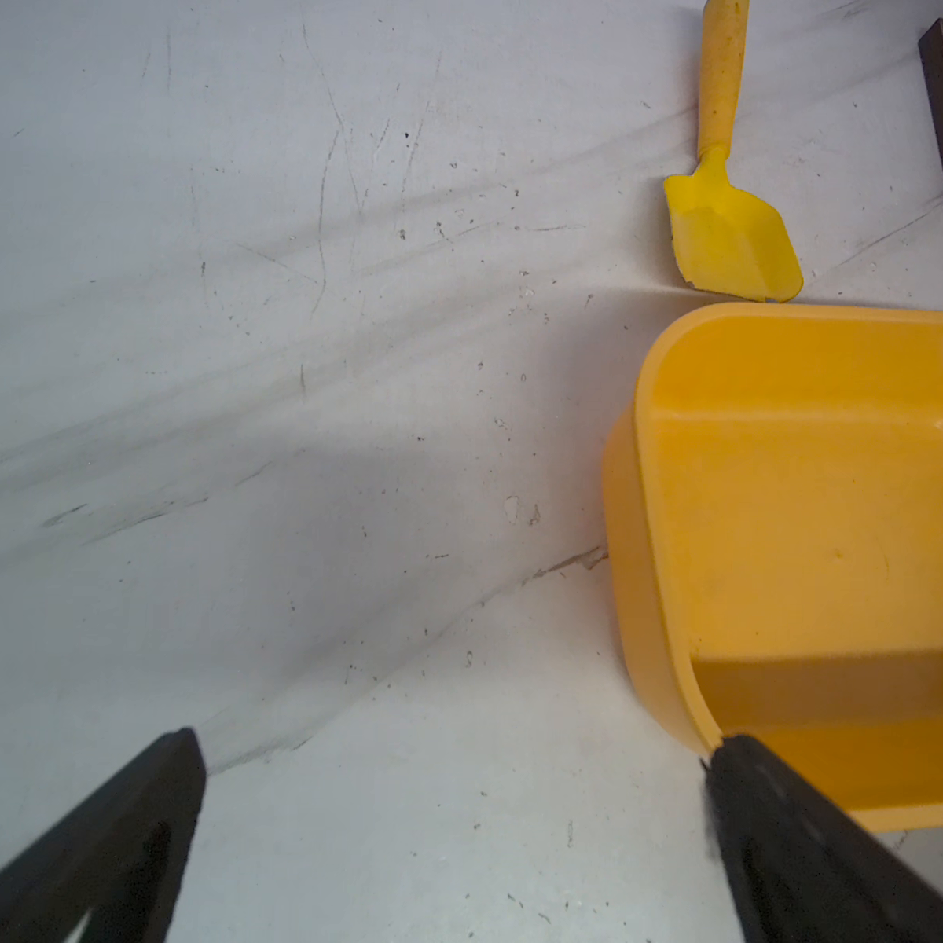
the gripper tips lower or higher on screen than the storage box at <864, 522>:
lower
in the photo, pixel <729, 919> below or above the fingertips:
below
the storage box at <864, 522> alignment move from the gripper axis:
right: 0.191 m, down: 0.049 m
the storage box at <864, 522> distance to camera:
0.253 m
